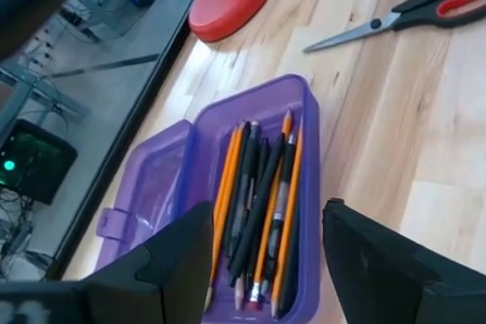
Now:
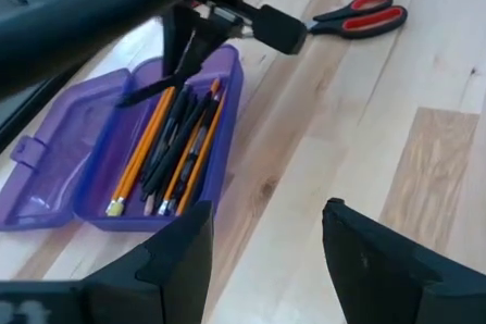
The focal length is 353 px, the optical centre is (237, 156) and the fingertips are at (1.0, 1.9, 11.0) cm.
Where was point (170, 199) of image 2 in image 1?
[261, 281]
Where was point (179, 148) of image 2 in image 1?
[261, 213]
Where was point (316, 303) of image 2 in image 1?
out of view
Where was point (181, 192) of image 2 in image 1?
[272, 272]
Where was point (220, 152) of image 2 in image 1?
[309, 213]
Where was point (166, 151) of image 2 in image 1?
[247, 218]
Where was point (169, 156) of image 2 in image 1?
[250, 224]
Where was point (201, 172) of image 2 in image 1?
[292, 242]
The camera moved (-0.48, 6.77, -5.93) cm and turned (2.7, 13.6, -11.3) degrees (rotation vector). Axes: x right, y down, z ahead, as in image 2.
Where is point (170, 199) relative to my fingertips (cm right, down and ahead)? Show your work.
Same point in image 1: (261, 281)
Lens distortion: small
Corrected for the turn = (261, 281) rotated by (-2.7, -13.6, 11.3) degrees = (149, 297)
Disparity in y = 297 - 199 = 98 px
Pixels from centre = 297 - 156 = 141 px
Depth = (focal length * move down - pixels from centre * move ahead) / disparity = (353 * 6.77 - 141 * (-5.93)) / 98 = (2389.81 - (-836.13)) / 98 = 3225.94 / 98 = 32.9 cm
Right of the camera = (x - centre x) * depth / focal length = (170 - 237) * 32.9 / 353 = -6.2 cm
Down from the camera = (y - centre y) * depth / focal length = (199 - 156) * 32.9 / 353 = 4.0 cm
From the fingertips = (right, down, depth) - fingertips = (-6.2, 4.0, 32.9) - (1.0, 1.9, 11.0) = (-7.2, 2.1, 21.9) cm
Between the fingers? no
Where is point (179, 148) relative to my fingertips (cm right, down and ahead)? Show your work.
Same point in image 1: (261, 213)
Lens distortion: small
Corrected for the turn = (261, 213) rotated by (-2.7, -13.6, 11.3) degrees = (163, 227)
Disparity in y = 227 - 148 = 79 px
Pixels from centre = 227 - 156 = 71 px
Depth = (focal length * move down - pixels from centre * move ahead) / disparity = (353 * 6.77 - 71 * (-5.93)) / 79 = (2389.81 - (-421.03)) / 79 = 2810.84 / 79 = 35.6 cm
Right of the camera = (x - centre x) * depth / focal length = (179 - 237) * 35.6 / 353 = -5.8 cm
Down from the camera = (y - centre y) * depth / focal length = (148 - 156) * 35.6 / 353 = -0.8 cm
From the fingertips = (right, down, depth) - fingertips = (-5.8, -0.8, 35.6) - (1.0, 1.9, 11.0) = (-6.8, -2.7, 24.6) cm
Between the fingers? no
